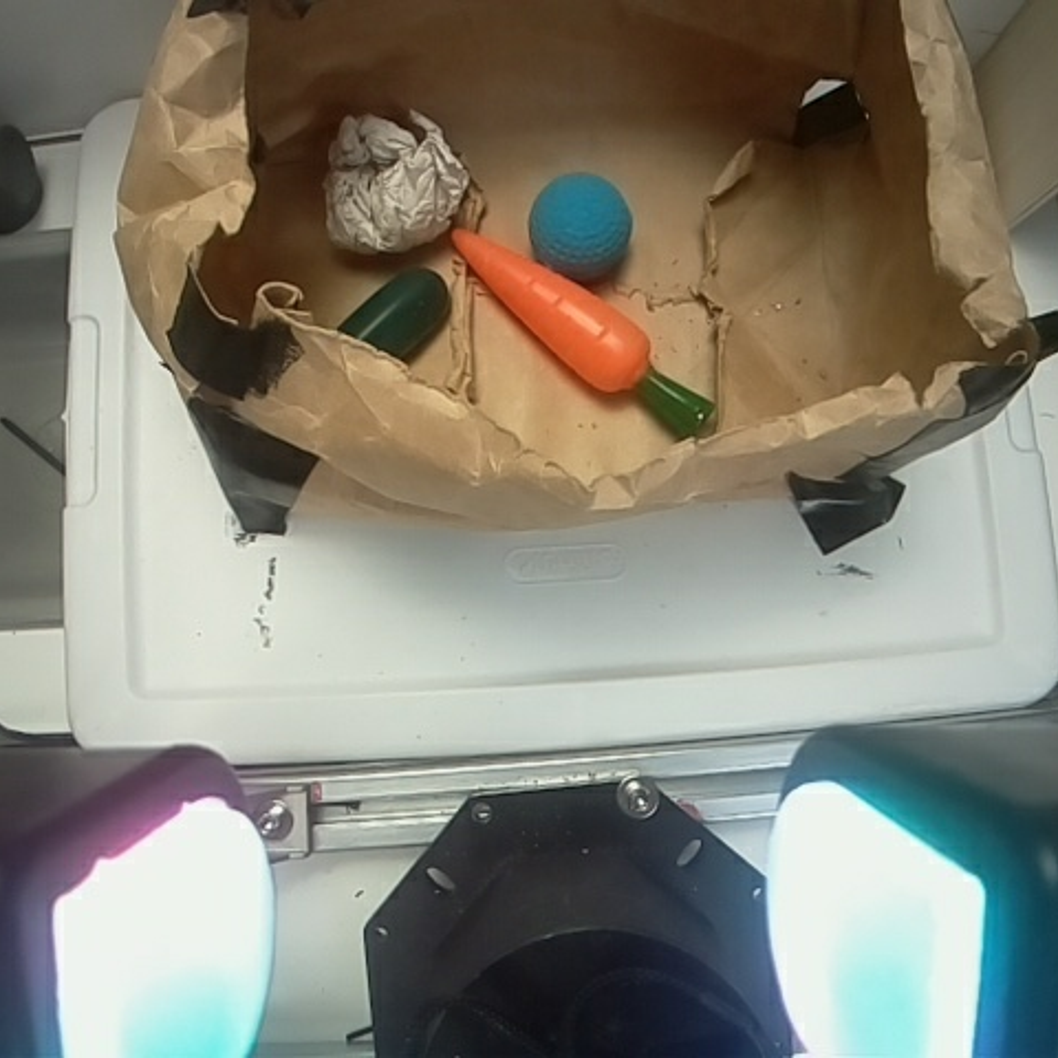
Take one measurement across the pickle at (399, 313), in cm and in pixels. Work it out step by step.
True span ≈ 2.8 cm
Edges: (377, 291), (428, 342)
Span in pixels = sqrt((428 - 377)^2 + (342 - 291)^2) = 72 px
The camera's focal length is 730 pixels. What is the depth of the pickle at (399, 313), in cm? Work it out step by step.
Depth = focal length * true span / span in pixels = 730 * 2.8 / 72 = 28.4 cm
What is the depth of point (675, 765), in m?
0.283
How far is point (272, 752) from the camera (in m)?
0.285
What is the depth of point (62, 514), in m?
0.294
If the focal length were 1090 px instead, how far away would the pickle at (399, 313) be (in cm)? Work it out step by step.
Depth = focal length * true span / span in pixels = 1090 * 2.8 / 72 = 42.4 cm
